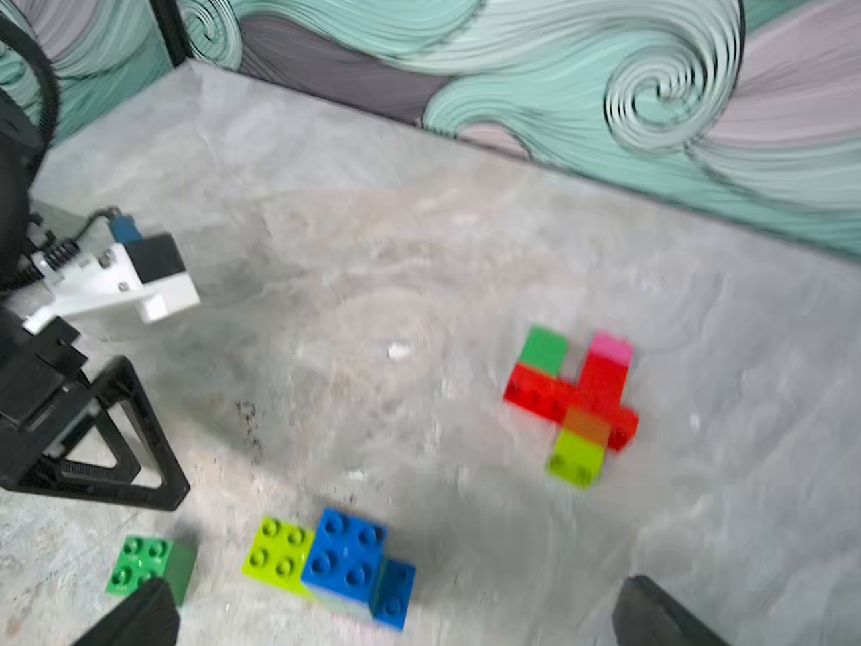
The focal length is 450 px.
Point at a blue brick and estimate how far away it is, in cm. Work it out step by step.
Position in the image: (344, 560)
Edge pixels: (311, 551), (379, 573)
Size in the image = √((379 - 311)² + (573 - 551)²) = 71 px
Physical size ≈ 3.4 cm
Depth = focal length × physical size / size in the image = 450 × 3.4 / 71 = 21.5 cm
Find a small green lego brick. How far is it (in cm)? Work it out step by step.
Position in the image: (150, 558)
Edge pixels: (117, 562), (190, 577)
Size in the image = √((190 - 117)² + (577 - 562)²) = 75 px
Physical size ≈ 4.8 cm
Depth = focal length × physical size / size in the image = 450 × 4.8 / 75 = 28.8 cm
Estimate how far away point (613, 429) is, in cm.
34.4
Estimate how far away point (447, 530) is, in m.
0.329
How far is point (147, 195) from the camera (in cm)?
54.5
